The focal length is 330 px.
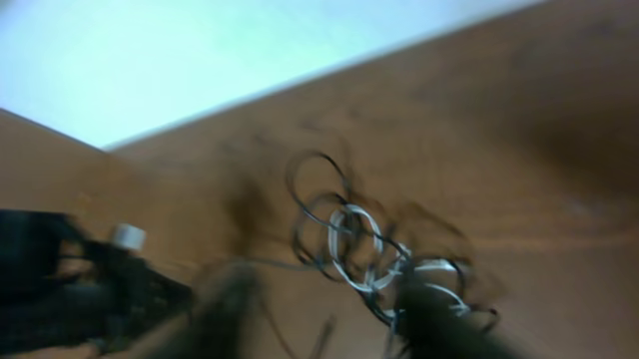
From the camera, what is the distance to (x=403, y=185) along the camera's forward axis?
0.451 meters

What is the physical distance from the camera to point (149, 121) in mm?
793

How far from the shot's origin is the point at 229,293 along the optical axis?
0.079 meters

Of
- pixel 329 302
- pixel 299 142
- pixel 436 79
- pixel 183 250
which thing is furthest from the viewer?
pixel 183 250

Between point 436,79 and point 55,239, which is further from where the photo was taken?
point 436,79

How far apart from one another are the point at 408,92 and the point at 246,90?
338 mm

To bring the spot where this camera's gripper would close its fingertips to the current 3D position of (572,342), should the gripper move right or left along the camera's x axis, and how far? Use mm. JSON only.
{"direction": "right", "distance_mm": 246}

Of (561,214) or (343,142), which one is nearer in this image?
(561,214)

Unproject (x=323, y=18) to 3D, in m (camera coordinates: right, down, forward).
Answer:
(0.012, -0.248, 0.500)

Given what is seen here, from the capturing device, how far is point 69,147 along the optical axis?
88.3 cm

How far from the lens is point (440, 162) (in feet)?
1.435

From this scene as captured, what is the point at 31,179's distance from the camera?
0.801m

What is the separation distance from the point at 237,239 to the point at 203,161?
0.218m

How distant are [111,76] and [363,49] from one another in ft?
1.645

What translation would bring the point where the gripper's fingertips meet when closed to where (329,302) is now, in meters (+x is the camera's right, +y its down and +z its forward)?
(0.019, 0.136, 0.347)

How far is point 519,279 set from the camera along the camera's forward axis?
347 mm

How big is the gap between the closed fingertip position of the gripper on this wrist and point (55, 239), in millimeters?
307

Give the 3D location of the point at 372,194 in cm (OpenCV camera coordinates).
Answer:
(8.1, 2.5, 46.9)

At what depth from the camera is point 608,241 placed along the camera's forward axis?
0.323 m

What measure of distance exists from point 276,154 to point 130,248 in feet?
0.934

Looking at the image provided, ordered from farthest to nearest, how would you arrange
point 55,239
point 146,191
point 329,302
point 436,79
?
point 146,191 > point 436,79 > point 329,302 > point 55,239

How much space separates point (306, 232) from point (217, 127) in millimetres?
350

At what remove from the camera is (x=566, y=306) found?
0.320 m

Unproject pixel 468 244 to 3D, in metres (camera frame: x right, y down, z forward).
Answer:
(0.181, 0.080, 0.384)

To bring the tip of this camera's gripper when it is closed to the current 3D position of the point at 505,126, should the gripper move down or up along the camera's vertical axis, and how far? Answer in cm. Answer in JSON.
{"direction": "up", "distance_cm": 10.1}

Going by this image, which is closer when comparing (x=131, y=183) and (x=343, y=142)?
(x=343, y=142)

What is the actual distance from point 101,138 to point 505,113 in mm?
959
